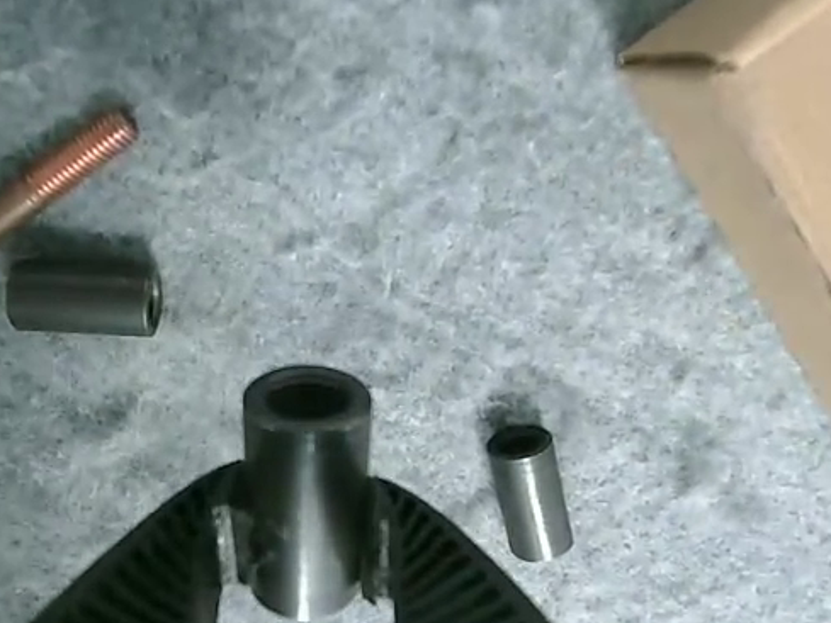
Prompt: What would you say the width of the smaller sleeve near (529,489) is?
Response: approx. 17 mm

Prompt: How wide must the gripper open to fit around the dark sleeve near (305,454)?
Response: approx. 21 mm

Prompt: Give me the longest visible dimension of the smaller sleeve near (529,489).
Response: approx. 37 mm

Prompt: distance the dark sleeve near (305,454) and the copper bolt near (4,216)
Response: approx. 118 mm

